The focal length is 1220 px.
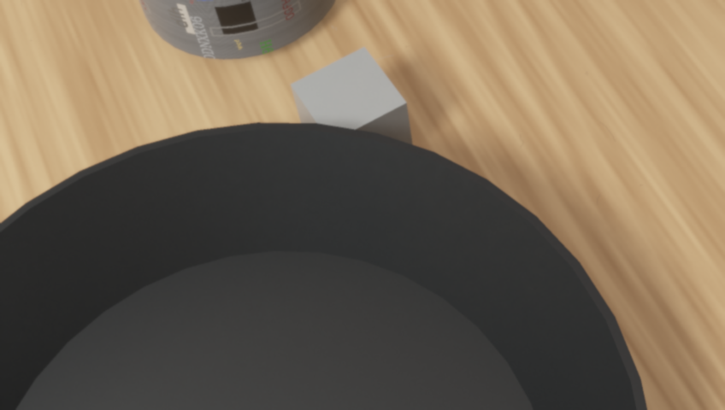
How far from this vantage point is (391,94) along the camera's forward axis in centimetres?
43.1

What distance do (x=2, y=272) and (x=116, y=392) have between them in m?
0.055

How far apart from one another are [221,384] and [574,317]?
12.1cm

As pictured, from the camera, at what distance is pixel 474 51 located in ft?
1.564

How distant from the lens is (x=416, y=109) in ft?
1.525

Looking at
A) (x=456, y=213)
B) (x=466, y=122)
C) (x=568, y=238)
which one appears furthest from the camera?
(x=466, y=122)

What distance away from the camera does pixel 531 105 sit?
1.508ft

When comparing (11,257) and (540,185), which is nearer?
(11,257)

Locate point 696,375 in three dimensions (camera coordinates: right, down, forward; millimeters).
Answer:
(108, 55, 394)

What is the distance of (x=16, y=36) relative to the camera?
1.674 ft

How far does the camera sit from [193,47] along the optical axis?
1.576 ft

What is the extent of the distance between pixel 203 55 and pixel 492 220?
154 millimetres

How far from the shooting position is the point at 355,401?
39.9cm

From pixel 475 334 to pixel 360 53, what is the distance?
112mm

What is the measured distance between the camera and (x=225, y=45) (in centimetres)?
47.5

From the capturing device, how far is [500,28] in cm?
48.1

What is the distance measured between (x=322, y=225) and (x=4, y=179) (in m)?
0.133

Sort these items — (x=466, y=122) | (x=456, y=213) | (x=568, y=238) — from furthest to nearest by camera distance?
(x=466, y=122) → (x=568, y=238) → (x=456, y=213)

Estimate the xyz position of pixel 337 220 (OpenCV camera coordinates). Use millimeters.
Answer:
(-9, 6, 423)

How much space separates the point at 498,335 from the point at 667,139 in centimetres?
10.4

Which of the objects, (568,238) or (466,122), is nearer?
(568,238)

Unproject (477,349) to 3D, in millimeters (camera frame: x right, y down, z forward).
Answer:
(38, 48, 404)
